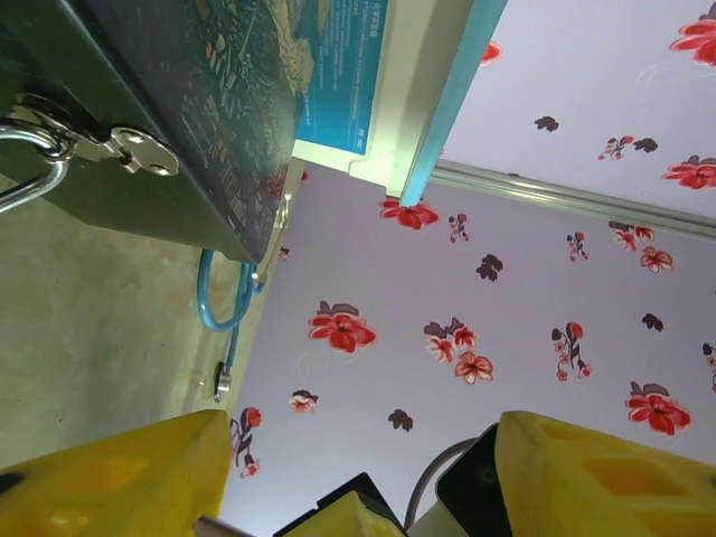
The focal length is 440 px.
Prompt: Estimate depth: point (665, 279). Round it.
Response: 86 centimetres

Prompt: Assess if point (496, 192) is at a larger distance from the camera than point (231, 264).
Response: yep

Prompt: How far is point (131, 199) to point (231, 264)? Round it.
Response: 33 centimetres

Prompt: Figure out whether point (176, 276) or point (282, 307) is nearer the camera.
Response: point (176, 276)

